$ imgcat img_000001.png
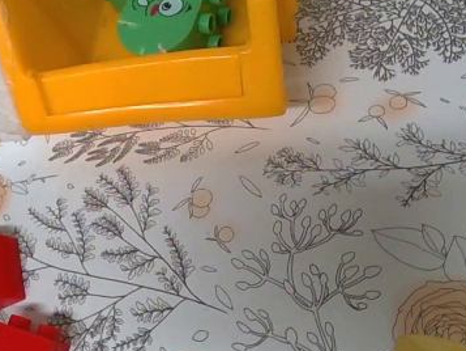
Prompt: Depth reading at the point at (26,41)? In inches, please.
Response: Close to 8.4 in.

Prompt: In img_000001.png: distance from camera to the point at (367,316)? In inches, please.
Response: That's 7.4 in.

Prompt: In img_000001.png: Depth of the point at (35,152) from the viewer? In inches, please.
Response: Close to 10.1 in.

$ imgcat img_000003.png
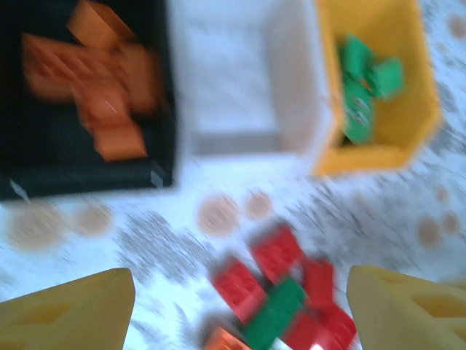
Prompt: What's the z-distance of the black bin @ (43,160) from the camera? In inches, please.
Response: Its depth is about 8.9 in.

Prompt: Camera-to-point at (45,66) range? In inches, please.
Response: The point at (45,66) sits about 8.1 in away.

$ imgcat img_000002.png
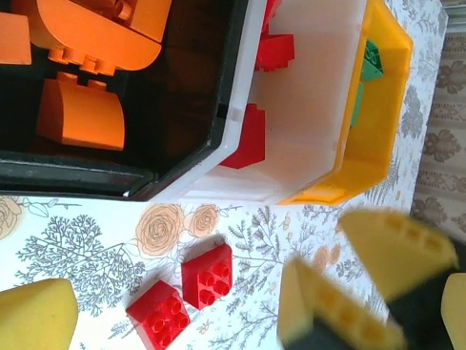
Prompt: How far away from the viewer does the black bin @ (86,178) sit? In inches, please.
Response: 6.9 in.

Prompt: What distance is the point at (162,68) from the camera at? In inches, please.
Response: The depth is 7.9 in.

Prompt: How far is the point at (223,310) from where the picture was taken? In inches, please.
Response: About 13.2 in.

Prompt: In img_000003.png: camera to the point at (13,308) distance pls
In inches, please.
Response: Close to 2.6 in.

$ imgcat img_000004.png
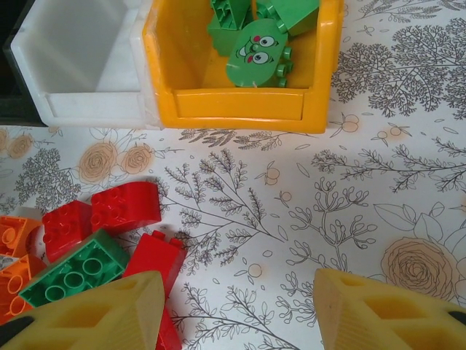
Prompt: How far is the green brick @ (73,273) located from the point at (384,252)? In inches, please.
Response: It's about 8.1 in.

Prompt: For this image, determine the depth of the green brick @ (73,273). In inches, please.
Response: About 7.7 in.

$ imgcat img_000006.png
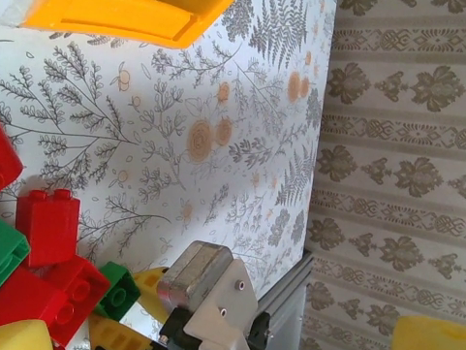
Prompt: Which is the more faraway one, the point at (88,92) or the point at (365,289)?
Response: I'd go with the point at (365,289).

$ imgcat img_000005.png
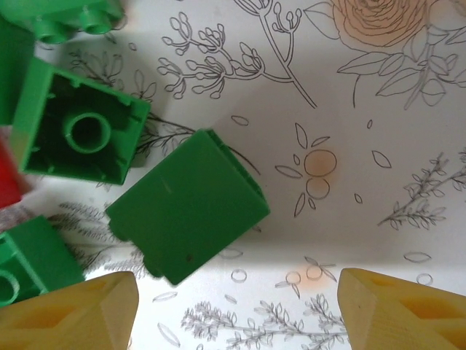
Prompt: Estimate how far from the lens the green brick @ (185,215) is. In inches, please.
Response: 3.2 in from the camera.

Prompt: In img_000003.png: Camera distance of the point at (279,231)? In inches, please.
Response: Estimated at 10.6 in.

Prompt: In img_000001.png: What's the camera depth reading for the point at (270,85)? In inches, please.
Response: The depth is 7.6 in.

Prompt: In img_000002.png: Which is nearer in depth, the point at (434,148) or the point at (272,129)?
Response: The point at (272,129) is nearer the lens.

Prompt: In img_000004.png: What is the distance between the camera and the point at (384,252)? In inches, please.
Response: Around 6.8 in.

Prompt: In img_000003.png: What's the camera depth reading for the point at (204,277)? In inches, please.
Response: Maybe 9.9 in.

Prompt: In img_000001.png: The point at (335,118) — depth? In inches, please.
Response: 8.7 in from the camera.

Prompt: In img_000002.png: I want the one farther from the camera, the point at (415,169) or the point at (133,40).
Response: The point at (415,169) is further.

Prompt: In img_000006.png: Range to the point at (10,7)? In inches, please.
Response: 5.9 in or so.

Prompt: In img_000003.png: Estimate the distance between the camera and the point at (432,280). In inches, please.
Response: The point at (432,280) sits about 13.0 in away.

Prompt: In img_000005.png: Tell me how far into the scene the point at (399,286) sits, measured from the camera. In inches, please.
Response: The depth is 2.9 in.

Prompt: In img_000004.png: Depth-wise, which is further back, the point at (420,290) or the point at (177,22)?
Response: The point at (177,22) sits farther back.

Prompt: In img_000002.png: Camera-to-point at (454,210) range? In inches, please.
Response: Its depth is about 27.8 in.

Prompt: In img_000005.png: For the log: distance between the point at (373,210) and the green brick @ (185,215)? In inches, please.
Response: About 3.1 in, straight-line.

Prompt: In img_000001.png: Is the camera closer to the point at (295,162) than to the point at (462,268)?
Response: No

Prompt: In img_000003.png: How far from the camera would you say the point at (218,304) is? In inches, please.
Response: It's 10.0 in away.

